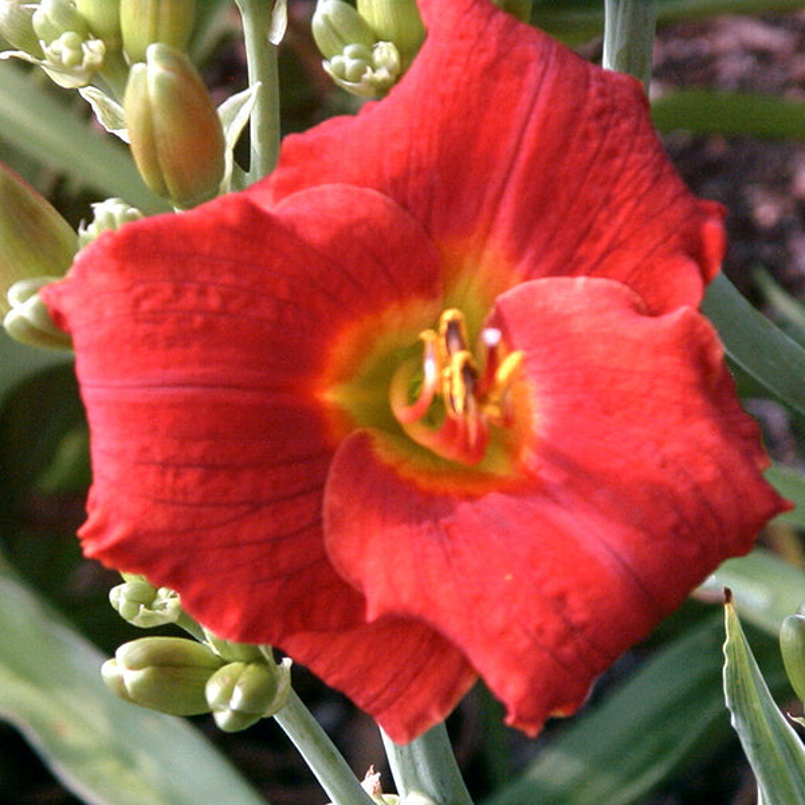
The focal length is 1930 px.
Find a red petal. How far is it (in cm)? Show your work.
Pixel: (566, 501)
Opposite edges: (425, 621), (719, 360)
Size in pixels = sqrt((719 - 425)^2 + (621 - 360)^2) = 393 px
True size ≈ 5.6 cm
Distance = focal length * true size / size in pixels = 1930 * 5.6 / 393 = 27.5 cm
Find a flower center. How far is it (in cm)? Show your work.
Pixel: (455, 391)
Opposite edges: (439, 455), (463, 315)
Size in pixels = sqrt((463 - 439)^2 + (455 - 315)^2) = 142 px
True size ≈ 2.1 cm
Distance = focal length * true size / size in pixels = 1930 * 2.1 / 142 = 28.5 cm
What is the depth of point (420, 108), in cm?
28.1
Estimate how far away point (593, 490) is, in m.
0.278
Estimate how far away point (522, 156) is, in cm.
28.4
